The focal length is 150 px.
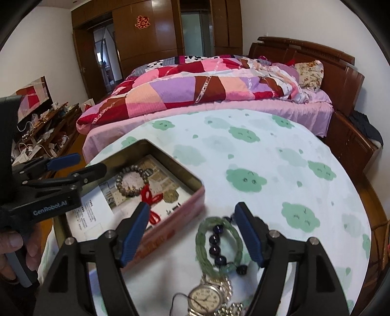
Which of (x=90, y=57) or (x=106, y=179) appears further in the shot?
(x=90, y=57)

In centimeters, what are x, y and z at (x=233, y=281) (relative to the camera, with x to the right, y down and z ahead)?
(4.8, 12.7, 12.3)

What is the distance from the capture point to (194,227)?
0.177 m

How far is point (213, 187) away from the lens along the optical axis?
0.218 metres

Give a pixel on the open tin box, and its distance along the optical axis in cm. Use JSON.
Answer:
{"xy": [192, 180], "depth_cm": 18.8}

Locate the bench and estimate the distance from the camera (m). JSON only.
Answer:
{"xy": [280, 150], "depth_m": 0.251}

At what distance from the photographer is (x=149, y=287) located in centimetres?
12.1

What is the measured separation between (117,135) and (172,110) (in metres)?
0.327

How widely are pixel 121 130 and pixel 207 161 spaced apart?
628mm

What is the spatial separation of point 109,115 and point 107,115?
0.065ft

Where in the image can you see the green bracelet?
(202,243)

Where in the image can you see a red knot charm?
(151, 202)

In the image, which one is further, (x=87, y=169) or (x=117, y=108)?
(x=117, y=108)

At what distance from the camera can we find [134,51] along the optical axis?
2.151 metres

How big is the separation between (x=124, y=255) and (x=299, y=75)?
63.83 inches

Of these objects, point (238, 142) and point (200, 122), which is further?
point (200, 122)

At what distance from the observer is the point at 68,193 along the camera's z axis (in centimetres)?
9.1

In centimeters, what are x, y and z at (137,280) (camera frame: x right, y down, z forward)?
(-6.1, 13.3, 12.7)

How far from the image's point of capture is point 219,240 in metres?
0.155

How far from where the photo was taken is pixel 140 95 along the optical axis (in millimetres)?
719

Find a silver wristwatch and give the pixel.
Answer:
[204, 298]

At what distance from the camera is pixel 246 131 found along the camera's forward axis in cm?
30.0
